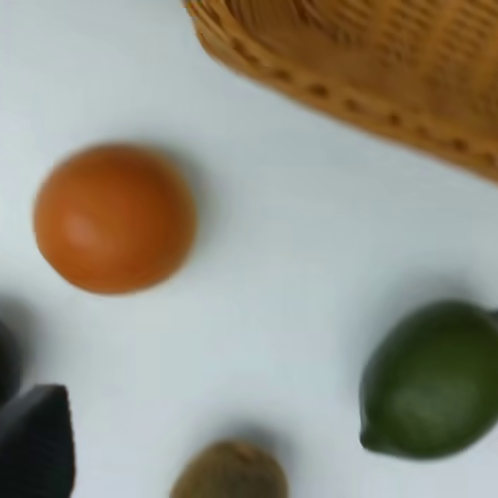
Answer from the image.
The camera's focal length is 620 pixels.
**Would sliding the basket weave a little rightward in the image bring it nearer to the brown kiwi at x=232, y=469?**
No

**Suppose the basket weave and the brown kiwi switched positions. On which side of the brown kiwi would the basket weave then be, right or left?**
Left

